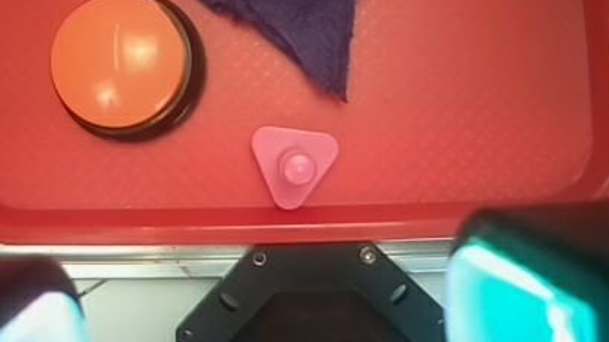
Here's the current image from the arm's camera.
Q: Reading across the image the way English is read, which one comes later, the bolt at (294, 165) or the orange button at (122, 60)?
(A) the bolt
(B) the orange button
A: (A)
Q: From the camera's view, is it untrue that the bolt at (294, 165) is not to the left of the orange button at (122, 60)?
(A) no
(B) yes
A: (A)
Q: If the screen darkens row by row starting at the top, which of the bolt at (294, 165) or the orange button at (122, 60) goes dark first?
(A) the orange button
(B) the bolt
A: (A)
